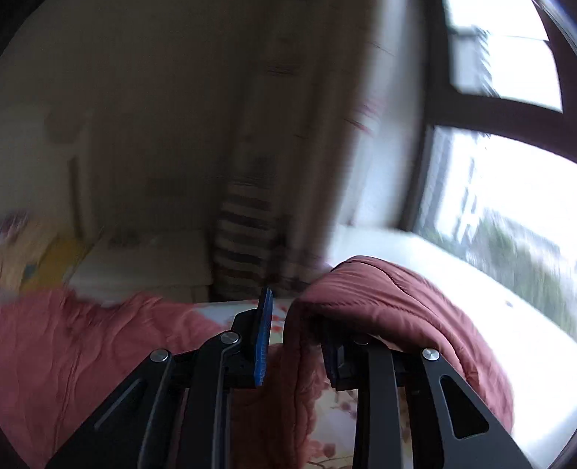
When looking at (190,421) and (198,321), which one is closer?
(190,421)

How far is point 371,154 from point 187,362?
2.201 ft

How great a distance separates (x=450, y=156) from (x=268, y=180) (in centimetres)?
57.7

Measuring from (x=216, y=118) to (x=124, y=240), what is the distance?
61.8 cm

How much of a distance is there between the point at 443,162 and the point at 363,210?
0.326 metres

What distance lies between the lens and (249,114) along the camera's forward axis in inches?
23.29

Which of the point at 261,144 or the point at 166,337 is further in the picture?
the point at 261,144

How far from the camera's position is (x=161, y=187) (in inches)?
32.83

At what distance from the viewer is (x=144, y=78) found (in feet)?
2.042

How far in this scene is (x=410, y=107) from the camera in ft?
1.947

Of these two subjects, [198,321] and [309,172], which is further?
[309,172]

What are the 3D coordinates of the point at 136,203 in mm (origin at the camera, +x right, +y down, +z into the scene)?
(-635, -133, 799)

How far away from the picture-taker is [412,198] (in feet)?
2.312

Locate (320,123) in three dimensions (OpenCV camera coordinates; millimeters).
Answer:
(49, -173, 325)

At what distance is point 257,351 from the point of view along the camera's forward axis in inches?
2.86

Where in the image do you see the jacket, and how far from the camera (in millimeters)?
(380, 291), 92 millimeters

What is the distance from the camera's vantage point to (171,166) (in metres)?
0.823

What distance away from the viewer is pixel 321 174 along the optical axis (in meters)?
0.347
